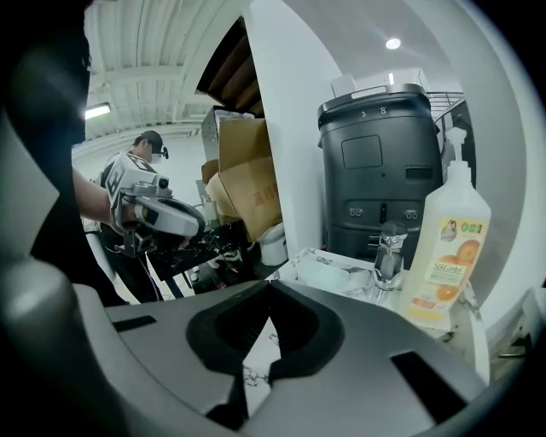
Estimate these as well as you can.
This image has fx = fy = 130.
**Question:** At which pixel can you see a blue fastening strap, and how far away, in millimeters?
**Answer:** I don't see any blue fastening strap in this image.

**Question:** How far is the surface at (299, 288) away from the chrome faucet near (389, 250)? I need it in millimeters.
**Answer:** 187 millimetres

